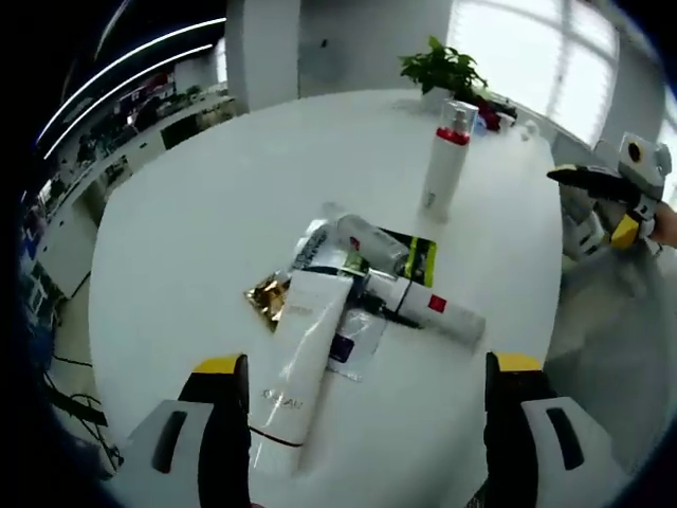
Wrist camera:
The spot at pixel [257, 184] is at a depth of 13.7 in.
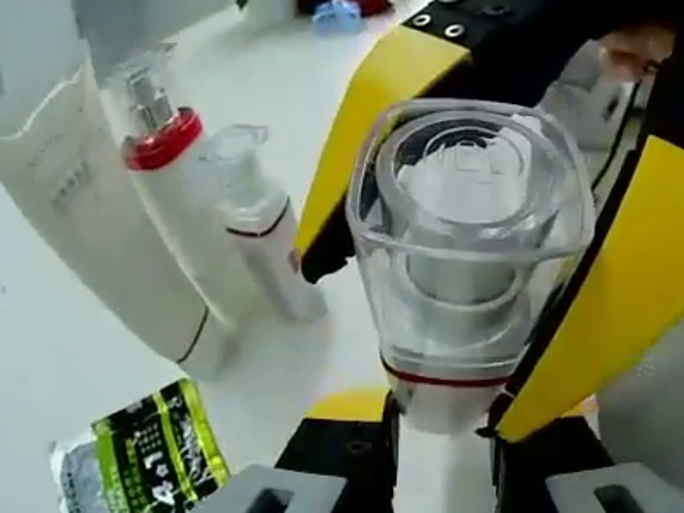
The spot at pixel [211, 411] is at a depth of 7.6 in.
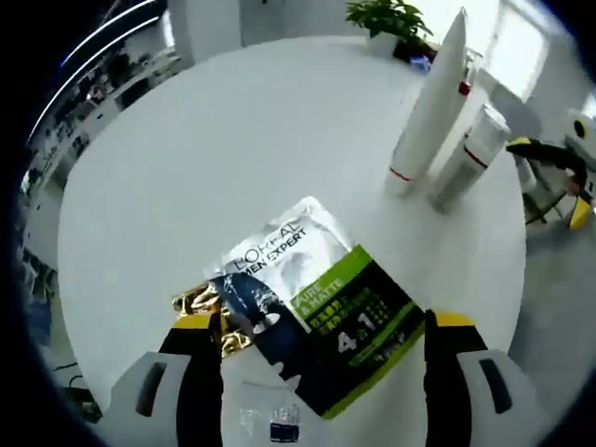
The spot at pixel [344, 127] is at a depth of 9.7 in.
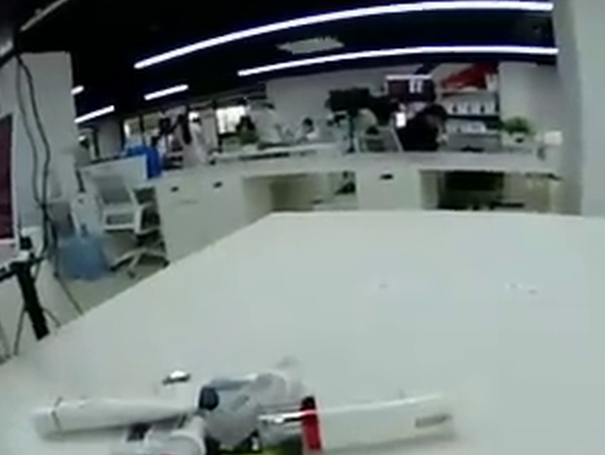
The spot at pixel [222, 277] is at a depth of 30.4 in.
